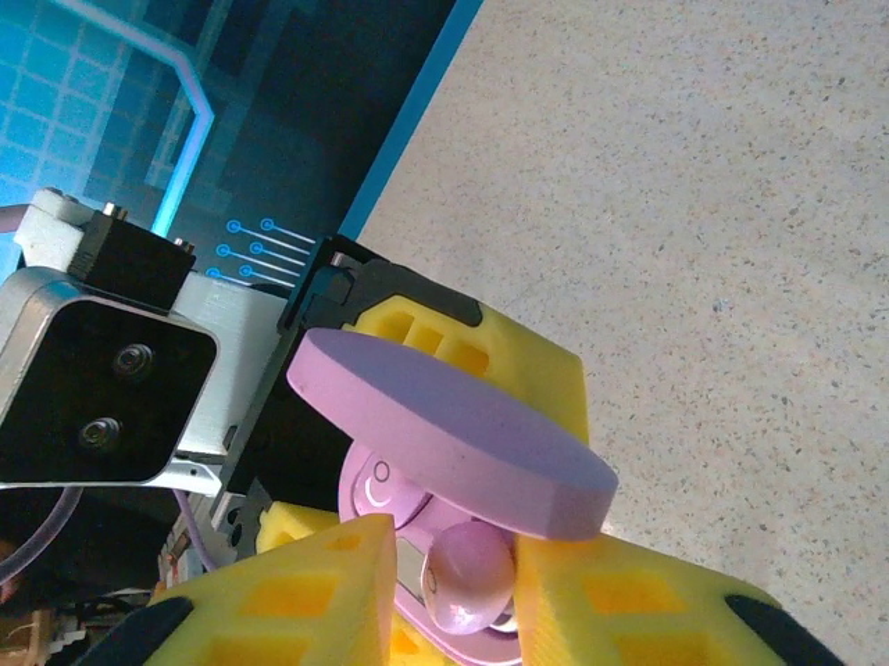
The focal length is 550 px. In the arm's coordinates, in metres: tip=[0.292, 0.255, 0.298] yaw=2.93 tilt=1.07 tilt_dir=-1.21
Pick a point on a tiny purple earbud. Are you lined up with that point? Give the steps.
Tiny purple earbud: at (467, 568)
Going straight down, the gripper lands at: (454, 540)
Gap right in the picture ≈ 0.006 m
Gap up in the picture ≈ -0.005 m
Picture right, in the arm's axes = (cos(yaw), sin(yaw)) = (cos(2.93), sin(2.93)) = (-0.978, 0.210)
Picture up, in the arm's axes = (-sin(yaw), cos(yaw)) = (-0.210, -0.978)
Move = gap right × picture right + gap up × picture up = 0.006 × (-0.978, 0.210) + (-0.005) × (-0.210, -0.978) = (-0.005, 0.006) m
Goal = tip + move = (0.292, 0.255) + (-0.005, 0.006) = (0.287, 0.261) m
Length of the move = √((-0.005)² + 0.006²) = 0.008 m
Lined up (within 0.02 m)? 0.008 < 0.02, so yes
